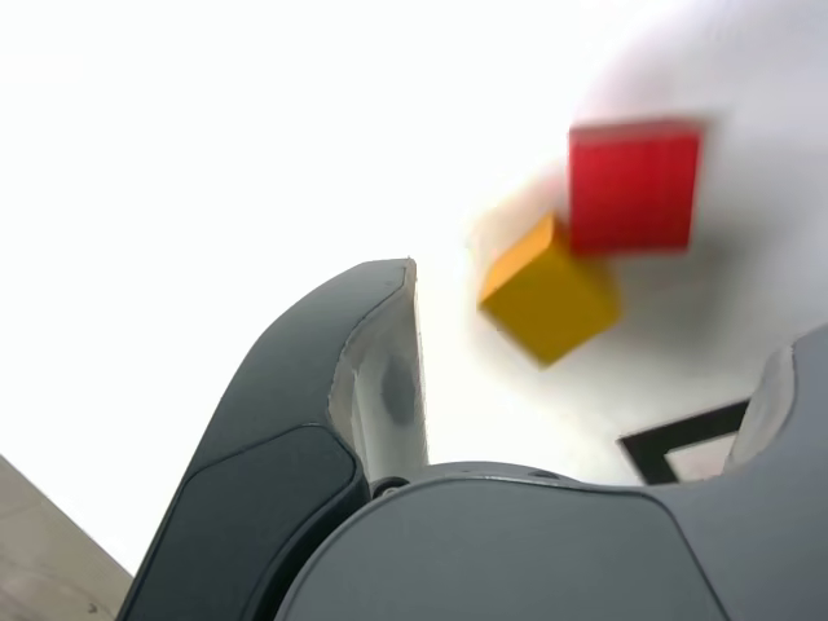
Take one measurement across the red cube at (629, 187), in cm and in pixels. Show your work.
Actual size: about 3.9 cm
Endpoints: (569, 188), (694, 186)
Size in pixels = sqrt((694 - 569)^2 + (188 - 186)^2) = 125 px
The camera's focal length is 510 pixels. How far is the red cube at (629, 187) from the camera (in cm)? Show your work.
Depth = focal length * actual size / size in pixels = 510 * 3.9 / 125 = 15.9 cm
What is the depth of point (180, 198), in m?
0.263
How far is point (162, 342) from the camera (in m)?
0.317
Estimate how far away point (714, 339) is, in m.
0.227
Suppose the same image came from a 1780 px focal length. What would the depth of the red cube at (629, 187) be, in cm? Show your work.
Depth = focal length * actual size / size in pixels = 1780 * 3.9 / 125 = 55.5 cm
